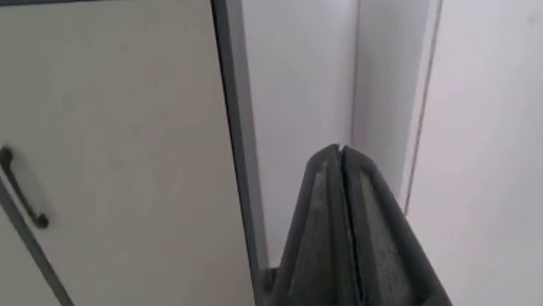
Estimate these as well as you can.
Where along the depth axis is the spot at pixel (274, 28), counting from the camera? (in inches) 24.7 inches
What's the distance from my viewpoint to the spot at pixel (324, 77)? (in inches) 26.8 inches
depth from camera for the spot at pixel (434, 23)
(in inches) 14.8 inches
